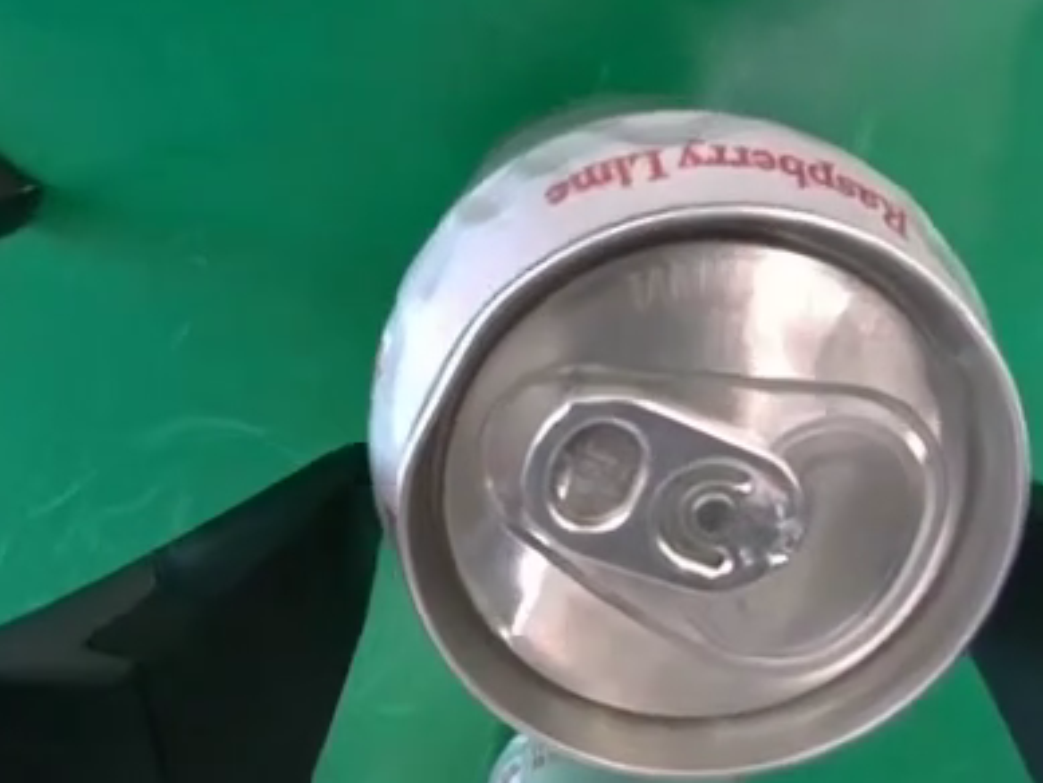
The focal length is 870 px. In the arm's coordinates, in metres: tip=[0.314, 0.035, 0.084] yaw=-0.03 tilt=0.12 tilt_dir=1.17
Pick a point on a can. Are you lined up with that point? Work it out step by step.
Can: pixel (695, 430)
Going straight down, the gripper lands at: (656, 484)
Offset right in the picture ≈ 0.001 m
Offset up in the picture ≈ 0.016 m
Picture right, in the arm's axes = (cos(yaw), sin(yaw)) = (cos(-0.03), sin(-0.03)) = (1.000, -0.030)
Picture up, in the arm's axes = (-sin(yaw), cos(yaw)) = (0.030, 1.000)
Move = offset right × picture right + offset up × picture up = 0.001 × (1.000, -0.030) + 0.016 × (0.030, 1.000) = (0.001, 0.016) m
New position = tip + move = (0.314, 0.035) + (0.001, 0.016) = (0.315, 0.051) m
Length of the move = √(0.001² + 0.016²) = 0.016 m
Lined up (within 0.02 m)? 0.016 < 0.02, so yes
